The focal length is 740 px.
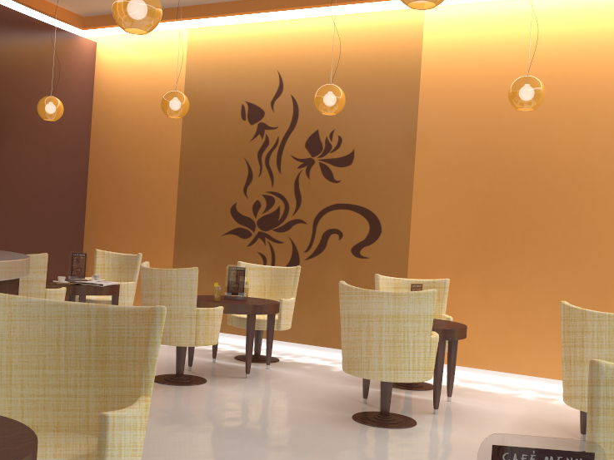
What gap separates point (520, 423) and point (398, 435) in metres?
1.18

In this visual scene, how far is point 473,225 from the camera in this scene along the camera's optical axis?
7.64 m

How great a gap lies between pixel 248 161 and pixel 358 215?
158 centimetres

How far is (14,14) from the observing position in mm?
8733

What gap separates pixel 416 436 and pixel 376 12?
4.95 metres

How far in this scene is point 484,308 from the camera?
756 cm

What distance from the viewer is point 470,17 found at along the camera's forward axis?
7.75 meters

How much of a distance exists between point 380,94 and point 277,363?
10.3ft

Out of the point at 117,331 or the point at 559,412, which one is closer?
the point at 117,331

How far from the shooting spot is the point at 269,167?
28.7 ft

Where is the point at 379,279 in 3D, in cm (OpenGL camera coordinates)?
(69, -47, -709)

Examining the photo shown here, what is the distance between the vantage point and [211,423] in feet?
16.5

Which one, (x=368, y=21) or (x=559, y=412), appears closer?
(x=559, y=412)

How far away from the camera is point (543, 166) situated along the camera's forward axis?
7.36 meters

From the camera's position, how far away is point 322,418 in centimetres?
540

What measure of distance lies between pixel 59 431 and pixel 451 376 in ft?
13.3

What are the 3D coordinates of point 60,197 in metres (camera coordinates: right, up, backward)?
(-3.22, 0.42, -9.57)

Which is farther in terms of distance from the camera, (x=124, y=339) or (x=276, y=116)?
(x=276, y=116)

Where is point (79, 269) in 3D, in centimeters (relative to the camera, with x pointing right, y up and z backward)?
(-246, -42, -792)

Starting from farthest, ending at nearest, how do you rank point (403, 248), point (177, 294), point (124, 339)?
point (403, 248) > point (177, 294) > point (124, 339)

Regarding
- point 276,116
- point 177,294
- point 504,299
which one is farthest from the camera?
point 276,116

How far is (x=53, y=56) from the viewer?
8.60 metres

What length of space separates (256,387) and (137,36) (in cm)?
546
